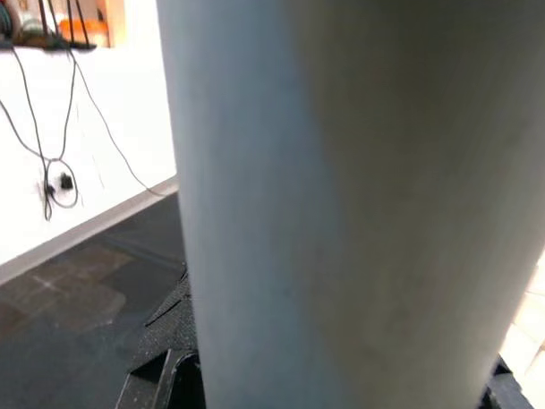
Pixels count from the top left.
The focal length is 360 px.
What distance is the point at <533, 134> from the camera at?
Roughly 4.0 cm.
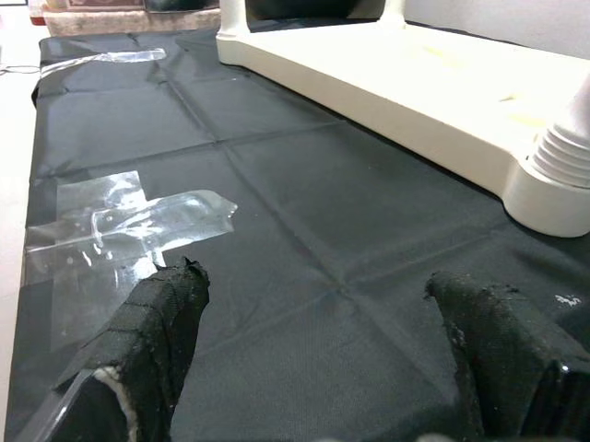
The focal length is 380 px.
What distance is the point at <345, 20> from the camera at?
Roughly 84.1 cm.
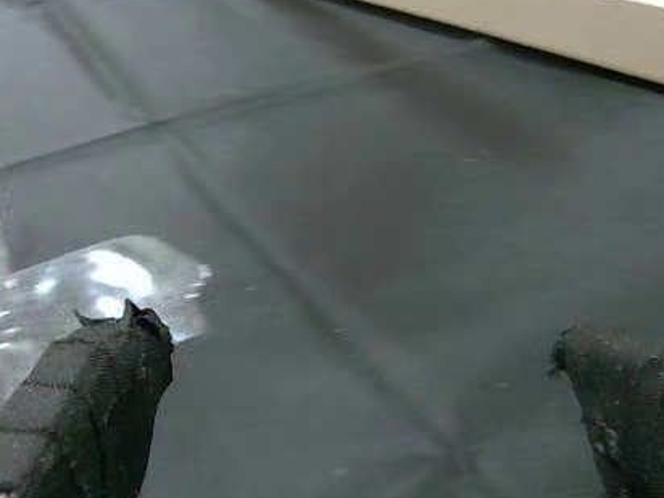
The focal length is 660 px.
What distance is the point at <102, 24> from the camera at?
Roughly 37.9 cm.
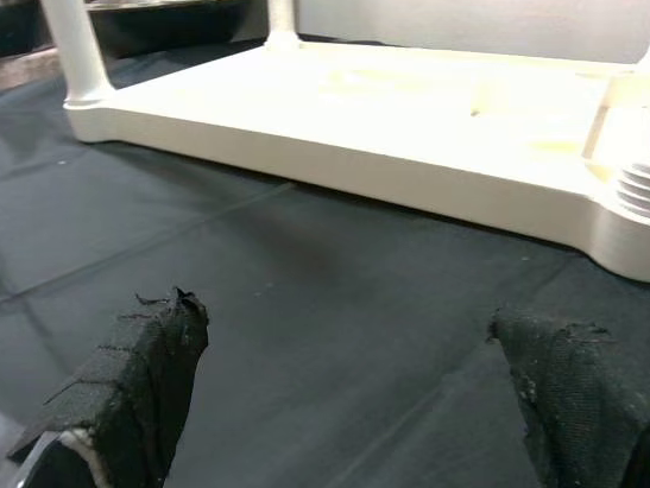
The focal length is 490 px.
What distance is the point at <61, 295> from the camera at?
Roughly 26.0 cm.
